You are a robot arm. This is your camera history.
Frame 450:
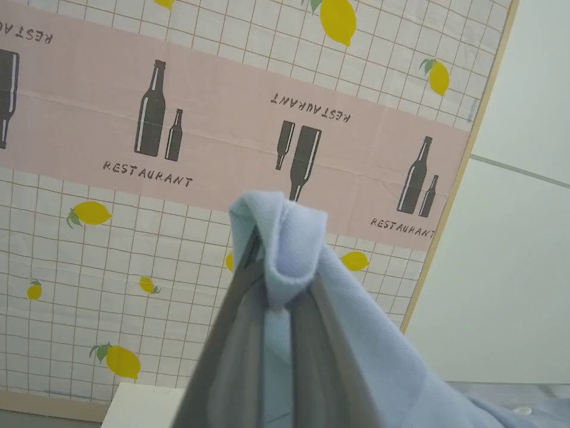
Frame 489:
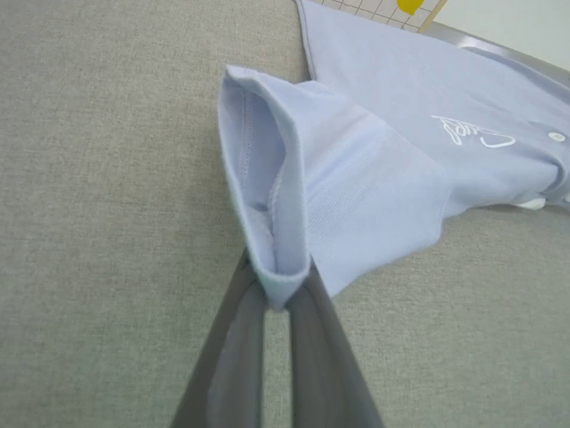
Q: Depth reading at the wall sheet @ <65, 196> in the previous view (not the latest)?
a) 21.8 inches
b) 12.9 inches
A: a
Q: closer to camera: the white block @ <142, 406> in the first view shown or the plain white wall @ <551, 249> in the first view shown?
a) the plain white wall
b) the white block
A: b
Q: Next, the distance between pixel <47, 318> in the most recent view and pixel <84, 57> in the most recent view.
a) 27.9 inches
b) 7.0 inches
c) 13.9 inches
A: b
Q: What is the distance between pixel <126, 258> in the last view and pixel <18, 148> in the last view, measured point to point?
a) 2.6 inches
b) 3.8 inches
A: b
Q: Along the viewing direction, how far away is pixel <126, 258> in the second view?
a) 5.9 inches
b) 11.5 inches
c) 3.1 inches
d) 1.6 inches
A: a
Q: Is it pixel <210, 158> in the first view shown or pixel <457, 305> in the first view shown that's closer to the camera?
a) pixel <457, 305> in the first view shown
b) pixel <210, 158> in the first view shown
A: b
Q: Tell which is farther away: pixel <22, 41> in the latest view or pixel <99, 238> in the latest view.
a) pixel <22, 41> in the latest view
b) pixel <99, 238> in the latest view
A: a
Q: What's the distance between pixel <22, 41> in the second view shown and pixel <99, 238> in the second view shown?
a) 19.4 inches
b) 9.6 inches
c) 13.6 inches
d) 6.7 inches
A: d
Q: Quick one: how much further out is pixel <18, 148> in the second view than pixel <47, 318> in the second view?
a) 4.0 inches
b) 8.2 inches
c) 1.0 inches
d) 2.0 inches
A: c
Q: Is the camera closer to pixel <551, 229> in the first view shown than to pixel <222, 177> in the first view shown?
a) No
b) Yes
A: a
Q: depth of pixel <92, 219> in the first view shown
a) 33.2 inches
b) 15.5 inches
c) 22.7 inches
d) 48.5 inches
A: c
